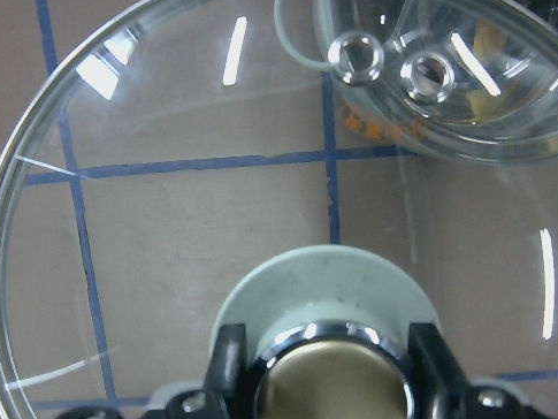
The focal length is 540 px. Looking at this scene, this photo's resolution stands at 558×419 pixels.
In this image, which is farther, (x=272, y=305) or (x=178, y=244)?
(x=178, y=244)

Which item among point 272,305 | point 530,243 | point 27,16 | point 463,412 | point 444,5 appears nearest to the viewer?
point 463,412

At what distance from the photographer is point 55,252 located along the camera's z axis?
516 millimetres

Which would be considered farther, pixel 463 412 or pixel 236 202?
pixel 236 202

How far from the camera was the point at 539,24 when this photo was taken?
18.3 centimetres

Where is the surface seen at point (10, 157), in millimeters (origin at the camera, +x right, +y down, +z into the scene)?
(-91, -18, 186)

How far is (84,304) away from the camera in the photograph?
52.7cm

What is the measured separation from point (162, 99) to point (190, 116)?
0.028 meters

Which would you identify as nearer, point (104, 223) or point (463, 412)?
point (463, 412)

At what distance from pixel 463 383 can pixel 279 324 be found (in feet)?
0.168

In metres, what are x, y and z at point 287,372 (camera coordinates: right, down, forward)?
(0.002, 0.041, 0.133)

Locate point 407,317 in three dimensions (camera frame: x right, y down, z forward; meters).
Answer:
(0.038, 0.031, 0.156)

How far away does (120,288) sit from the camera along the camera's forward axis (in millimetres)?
523

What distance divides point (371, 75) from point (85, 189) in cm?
36.4

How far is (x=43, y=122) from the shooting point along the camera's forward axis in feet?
0.609

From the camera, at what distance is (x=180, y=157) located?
19.47 inches

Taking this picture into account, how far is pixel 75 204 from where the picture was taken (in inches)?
19.91

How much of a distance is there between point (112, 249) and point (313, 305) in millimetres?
403

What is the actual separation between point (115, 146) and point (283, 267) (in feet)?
1.235

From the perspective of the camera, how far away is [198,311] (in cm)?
52.6

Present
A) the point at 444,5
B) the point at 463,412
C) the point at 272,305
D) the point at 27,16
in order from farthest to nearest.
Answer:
the point at 27,16 > the point at 444,5 > the point at 272,305 > the point at 463,412

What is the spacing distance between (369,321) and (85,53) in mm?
127

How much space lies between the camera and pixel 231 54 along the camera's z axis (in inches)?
18.68
